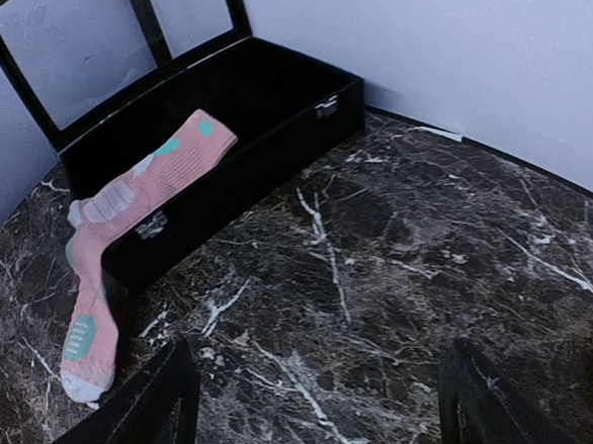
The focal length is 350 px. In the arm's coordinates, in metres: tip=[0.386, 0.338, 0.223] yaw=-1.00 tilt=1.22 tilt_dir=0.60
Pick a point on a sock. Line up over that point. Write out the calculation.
Sock: pixel (132, 196)
Spot straight below the gripper: (339, 423)
Error right in the picture ≈ -0.209 m
Error up in the picture ≈ 0.202 m
Picture right, in the arm's axes = (cos(yaw), sin(yaw)) = (cos(-1.00), sin(-1.00)) = (0.540, -0.841)
Picture up, in the arm's axes = (-sin(yaw), cos(yaw)) = (0.841, 0.540)
Move = error right * picture right + error up * picture up = -0.209 * (0.540, -0.841) + 0.202 * (0.841, 0.540) = (0.057, 0.285) m
New position = tip + move = (0.386, 0.338) + (0.057, 0.285) = (0.443, 0.623) m
Distance to move = sqrt(0.057^2 + 0.285^2) = 0.291 m
Lined up before moving (within 0.02 m)? 0.291 >= 0.02, so no
